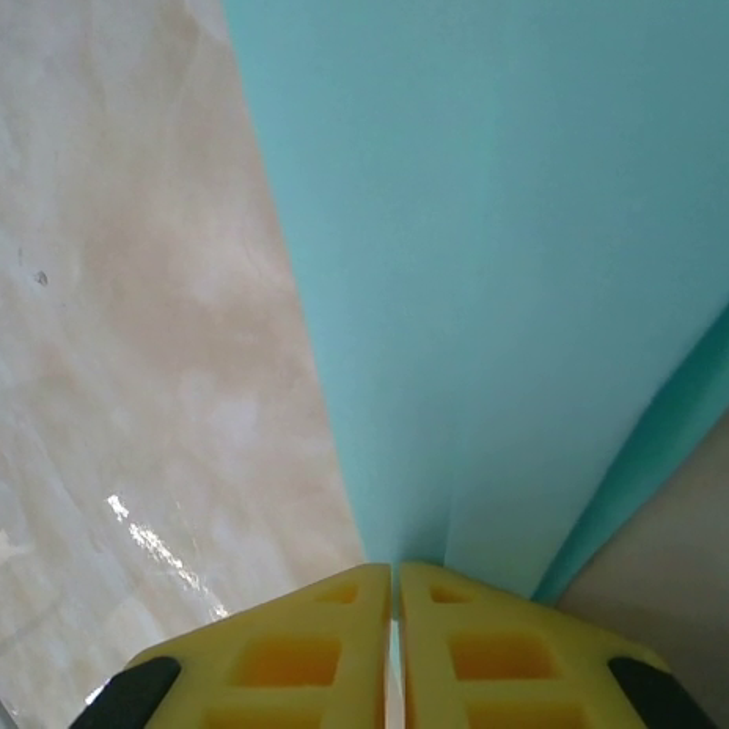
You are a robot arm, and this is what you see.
**Lateral offset direction of the thin teal-blue paper @ (534, 175) relative to the TCP: left or right?**
right

**End effector frame, image vertical: up or down toward the thin teal-blue paper @ (534, 175)?**
up

